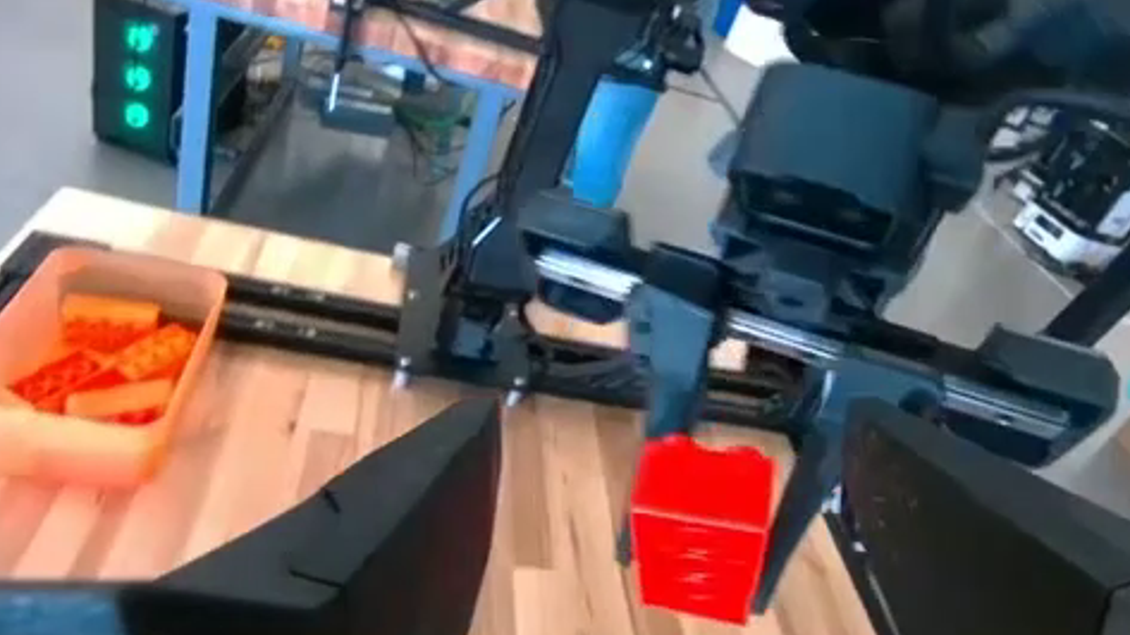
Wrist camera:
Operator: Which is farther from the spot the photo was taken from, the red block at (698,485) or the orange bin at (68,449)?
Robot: the orange bin
